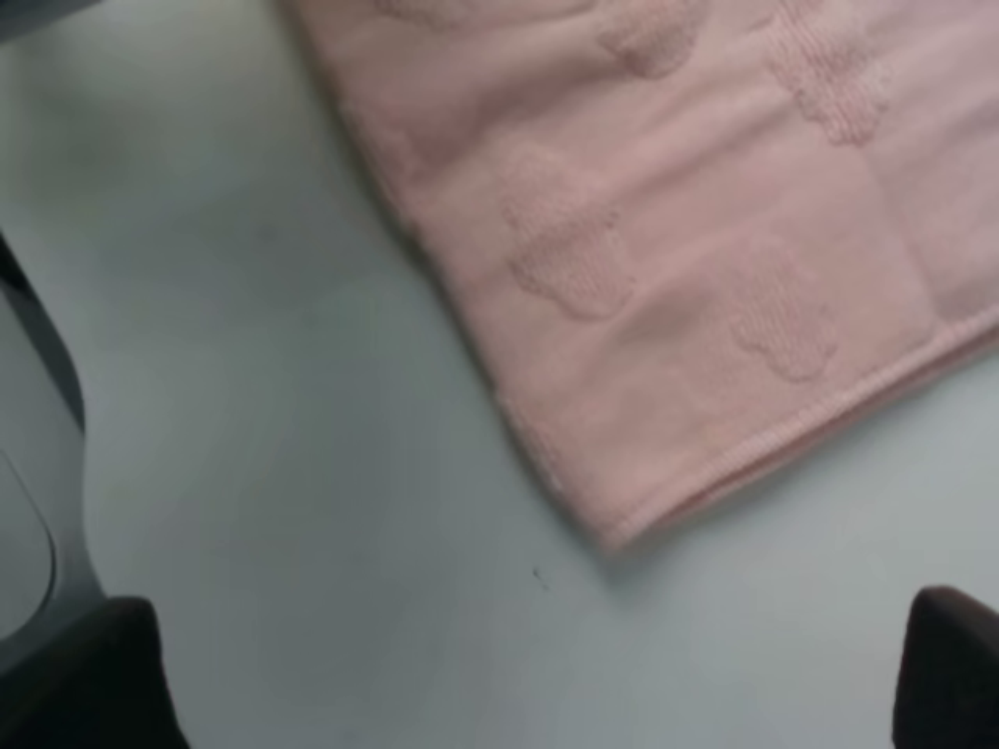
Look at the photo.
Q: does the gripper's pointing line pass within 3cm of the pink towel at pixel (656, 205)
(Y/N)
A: N
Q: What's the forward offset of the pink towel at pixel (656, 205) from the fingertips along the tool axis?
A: ~0.146m
